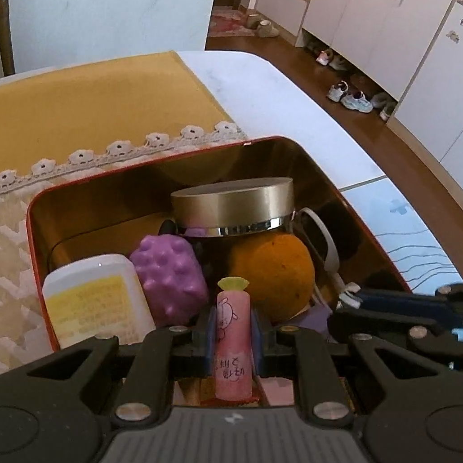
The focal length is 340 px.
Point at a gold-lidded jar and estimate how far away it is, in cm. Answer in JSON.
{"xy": [233, 206], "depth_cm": 17.9}
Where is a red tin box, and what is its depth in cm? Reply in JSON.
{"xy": [34, 220], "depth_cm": 16.0}
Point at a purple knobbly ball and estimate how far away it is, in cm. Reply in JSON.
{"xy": [168, 276], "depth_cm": 16.4}
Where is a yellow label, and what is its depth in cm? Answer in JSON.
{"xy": [96, 296], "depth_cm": 12.5}
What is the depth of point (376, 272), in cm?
19.4
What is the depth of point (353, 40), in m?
1.81
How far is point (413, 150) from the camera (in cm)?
173.7
